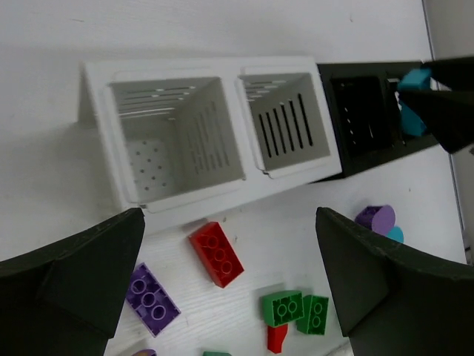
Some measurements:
1. Looking at the image, is the purple lego located at column 147, row 297 situated on the gripper's left or right?
left
2. Along the approach direction, how far is the green brick located at column 282, row 307 past the fingertips?
19 millimetres
3. What is the lateral distance, with direction, from the gripper tips to the green brick located at column 282, row 307?
right: 58 millimetres
